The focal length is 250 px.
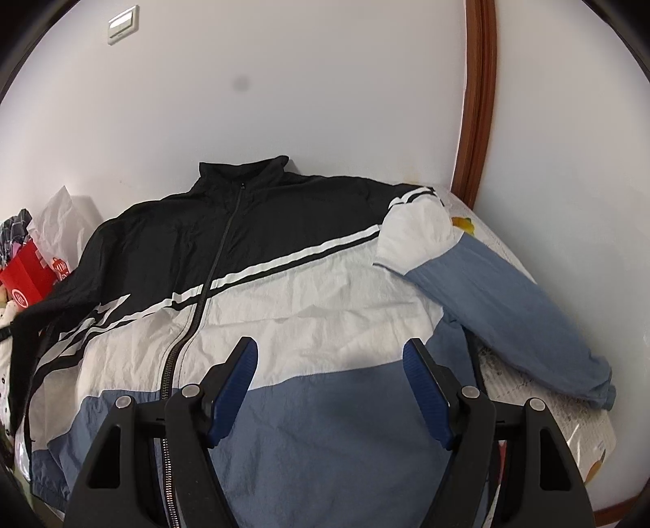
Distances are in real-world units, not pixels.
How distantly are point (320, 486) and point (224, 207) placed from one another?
18.93 inches

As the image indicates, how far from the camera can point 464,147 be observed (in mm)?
507

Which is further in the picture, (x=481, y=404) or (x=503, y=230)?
(x=503, y=230)

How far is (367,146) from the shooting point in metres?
0.555

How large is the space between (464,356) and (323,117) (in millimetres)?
541

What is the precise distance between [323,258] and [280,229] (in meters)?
0.101

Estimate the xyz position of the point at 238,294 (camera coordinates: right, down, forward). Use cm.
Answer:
(-11.3, 2.2, 29.5)

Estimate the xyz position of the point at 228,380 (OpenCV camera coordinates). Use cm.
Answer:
(-3.6, 3.7, 7.8)

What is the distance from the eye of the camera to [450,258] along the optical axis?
32.3 centimetres

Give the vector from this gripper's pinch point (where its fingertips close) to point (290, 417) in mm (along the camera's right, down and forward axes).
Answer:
(-31, 67, 33)

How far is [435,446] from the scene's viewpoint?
15.6 cm

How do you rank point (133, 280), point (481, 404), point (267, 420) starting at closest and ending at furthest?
point (481, 404) < point (267, 420) < point (133, 280)

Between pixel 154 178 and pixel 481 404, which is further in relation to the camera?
pixel 154 178

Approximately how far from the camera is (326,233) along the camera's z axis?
1.286ft

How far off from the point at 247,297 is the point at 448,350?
23.0cm

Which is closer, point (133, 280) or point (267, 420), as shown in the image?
point (267, 420)

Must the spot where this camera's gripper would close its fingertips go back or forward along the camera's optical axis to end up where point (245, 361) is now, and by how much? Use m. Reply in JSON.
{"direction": "back", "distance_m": 0.033}

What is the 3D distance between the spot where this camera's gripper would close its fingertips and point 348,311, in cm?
13.5

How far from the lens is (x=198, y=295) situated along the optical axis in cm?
29.1

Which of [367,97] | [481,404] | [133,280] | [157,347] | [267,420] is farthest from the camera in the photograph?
[367,97]

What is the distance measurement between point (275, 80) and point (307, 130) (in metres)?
0.144

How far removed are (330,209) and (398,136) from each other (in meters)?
0.308

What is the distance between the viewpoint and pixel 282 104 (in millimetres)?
453

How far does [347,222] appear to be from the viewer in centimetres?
40.9

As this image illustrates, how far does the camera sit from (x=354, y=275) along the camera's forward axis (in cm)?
32.5

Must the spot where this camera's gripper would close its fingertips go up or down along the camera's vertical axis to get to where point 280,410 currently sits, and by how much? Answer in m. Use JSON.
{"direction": "down", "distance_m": 0.064}

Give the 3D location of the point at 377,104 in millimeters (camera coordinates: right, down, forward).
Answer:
(110, -404, 485)
